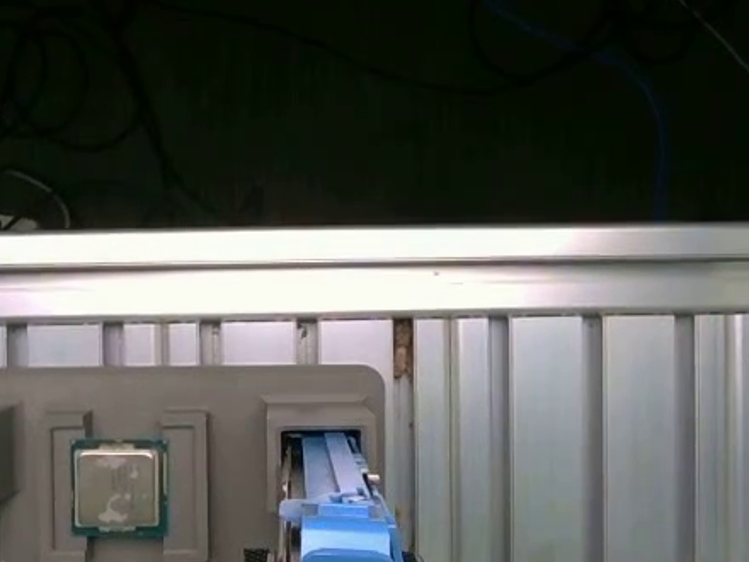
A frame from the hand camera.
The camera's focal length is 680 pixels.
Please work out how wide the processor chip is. 3.5 centimetres
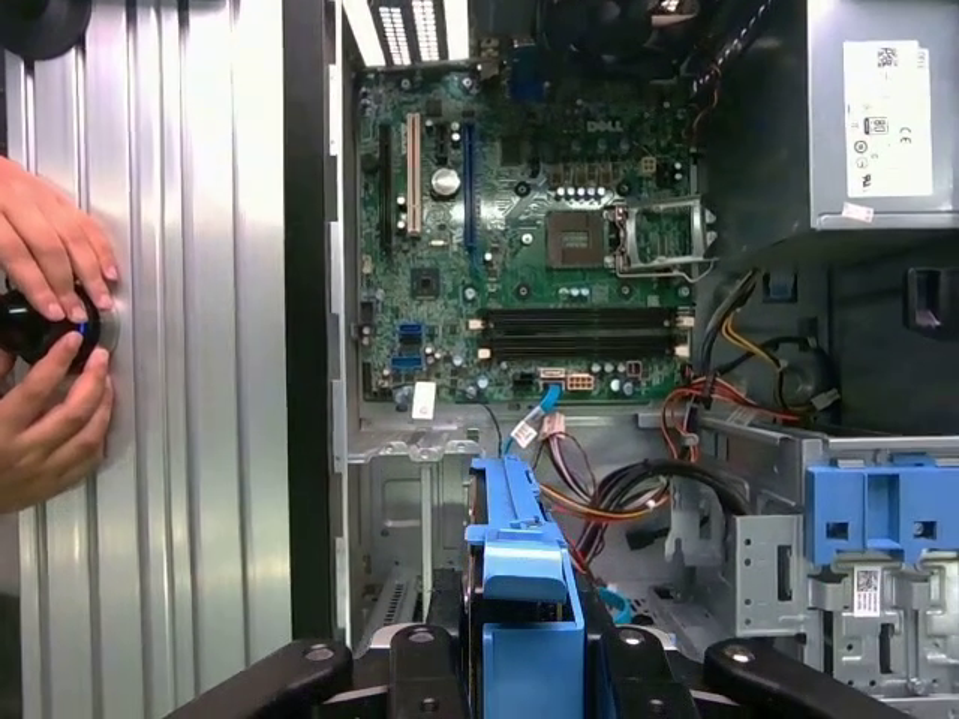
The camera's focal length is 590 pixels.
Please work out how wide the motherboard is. 24.4 centimetres
